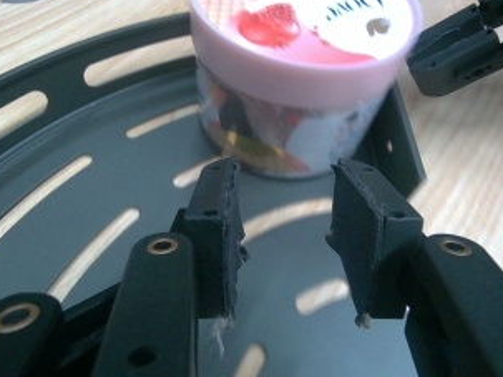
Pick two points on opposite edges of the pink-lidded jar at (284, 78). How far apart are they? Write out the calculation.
Physical size: about 8.1 cm
Edge pixels: (198, 78), (394, 78)
Size in pixels = 394 - 198 = 196 px
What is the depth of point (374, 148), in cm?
19.2
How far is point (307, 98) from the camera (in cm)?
13.4
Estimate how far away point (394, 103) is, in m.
0.168
